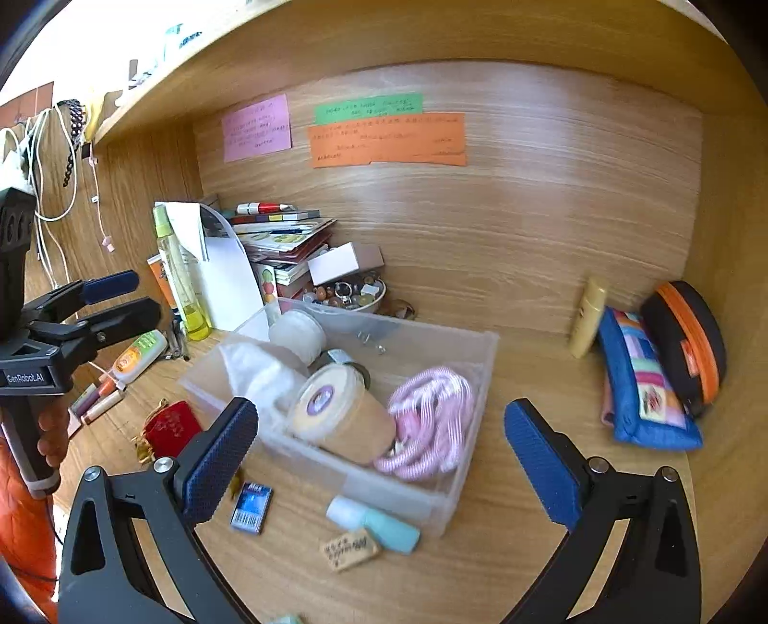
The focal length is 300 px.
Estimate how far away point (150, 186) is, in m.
0.35
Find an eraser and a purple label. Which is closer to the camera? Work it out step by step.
Eraser: pixel (350, 549), depth: about 15.9 cm
Purple label: pixel (324, 395), depth: about 21.7 cm
Comparison: 15.9 < 21.7
Answer: eraser
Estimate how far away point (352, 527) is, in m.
0.18
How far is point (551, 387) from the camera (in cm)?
28.7
